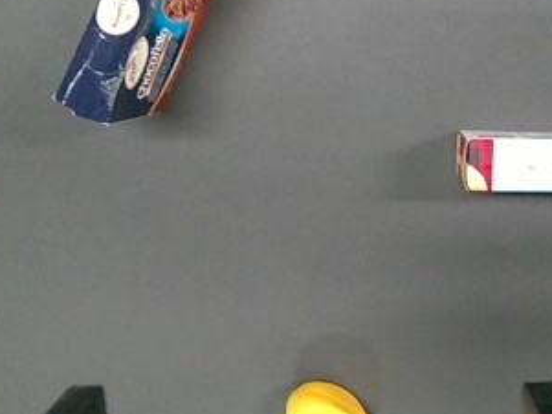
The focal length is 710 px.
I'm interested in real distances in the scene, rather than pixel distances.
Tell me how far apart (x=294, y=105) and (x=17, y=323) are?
1.058ft

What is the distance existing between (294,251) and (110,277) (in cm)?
16.6

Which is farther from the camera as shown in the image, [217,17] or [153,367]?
[153,367]

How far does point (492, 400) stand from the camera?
2.080 feet

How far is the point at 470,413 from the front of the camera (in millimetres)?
640

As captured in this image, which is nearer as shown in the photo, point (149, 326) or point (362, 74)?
point (362, 74)

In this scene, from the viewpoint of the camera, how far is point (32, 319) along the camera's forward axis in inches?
26.75

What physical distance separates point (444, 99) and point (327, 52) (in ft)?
0.349

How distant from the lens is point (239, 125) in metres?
0.611

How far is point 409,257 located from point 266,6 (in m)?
0.247

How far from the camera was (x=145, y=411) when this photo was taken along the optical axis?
68.6cm

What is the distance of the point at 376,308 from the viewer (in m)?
0.631

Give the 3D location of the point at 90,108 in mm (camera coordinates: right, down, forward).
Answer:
(-124, -67, 496)

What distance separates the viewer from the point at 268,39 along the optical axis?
0.592 metres

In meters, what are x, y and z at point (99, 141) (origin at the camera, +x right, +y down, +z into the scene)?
(-0.150, -0.057, 0.631)

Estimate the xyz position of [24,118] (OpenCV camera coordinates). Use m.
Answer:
(-0.214, -0.077, 0.635)

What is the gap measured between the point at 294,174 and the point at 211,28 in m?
0.141

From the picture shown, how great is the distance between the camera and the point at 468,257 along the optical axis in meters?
0.608

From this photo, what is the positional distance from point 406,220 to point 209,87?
20.3 centimetres

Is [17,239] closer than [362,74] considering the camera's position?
No

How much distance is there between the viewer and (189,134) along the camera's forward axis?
619 millimetres
